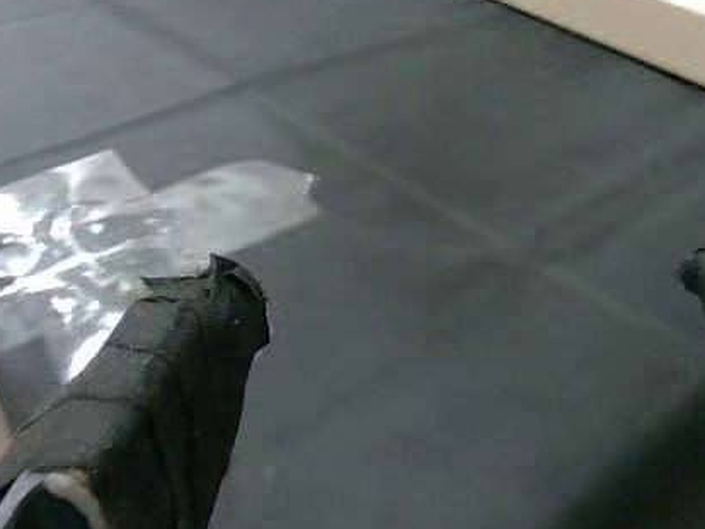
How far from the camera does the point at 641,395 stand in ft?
0.60

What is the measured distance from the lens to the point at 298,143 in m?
0.31

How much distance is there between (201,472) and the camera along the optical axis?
0.276ft

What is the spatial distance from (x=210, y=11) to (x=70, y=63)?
103mm

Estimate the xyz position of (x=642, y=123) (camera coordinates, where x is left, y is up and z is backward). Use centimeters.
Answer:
(-13.5, 6.6, -30.1)

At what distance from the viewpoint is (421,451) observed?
0.18 m

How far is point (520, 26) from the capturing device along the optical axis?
1.355ft

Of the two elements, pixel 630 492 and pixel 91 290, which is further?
pixel 91 290

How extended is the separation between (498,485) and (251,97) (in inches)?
9.72

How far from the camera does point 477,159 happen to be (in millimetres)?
288

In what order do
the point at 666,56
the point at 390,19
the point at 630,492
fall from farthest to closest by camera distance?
the point at 390,19 > the point at 666,56 > the point at 630,492

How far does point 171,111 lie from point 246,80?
0.05 m

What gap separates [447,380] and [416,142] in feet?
0.46

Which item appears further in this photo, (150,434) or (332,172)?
(332,172)

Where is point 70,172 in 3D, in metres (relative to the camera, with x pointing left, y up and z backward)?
(0.120, 0.040, -0.304)

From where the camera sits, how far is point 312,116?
330mm

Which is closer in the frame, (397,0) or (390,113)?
(390,113)

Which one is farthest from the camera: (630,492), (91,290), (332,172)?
(332,172)

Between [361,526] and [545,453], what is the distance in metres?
0.05

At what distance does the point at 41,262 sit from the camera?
25.7 centimetres

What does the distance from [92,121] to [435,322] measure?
0.714 ft

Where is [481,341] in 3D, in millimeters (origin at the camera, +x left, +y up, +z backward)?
(-39, -23, -206)

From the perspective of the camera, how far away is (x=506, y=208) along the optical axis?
0.26m
